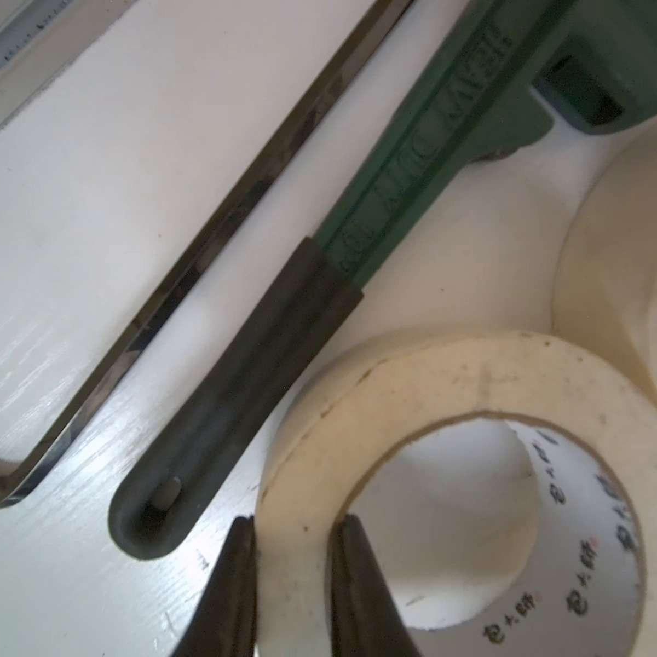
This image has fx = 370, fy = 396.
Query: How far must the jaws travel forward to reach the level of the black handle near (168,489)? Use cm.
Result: 2 centimetres
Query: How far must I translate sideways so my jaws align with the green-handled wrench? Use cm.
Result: right 8 centimetres
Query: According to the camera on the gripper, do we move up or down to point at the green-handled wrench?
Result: up
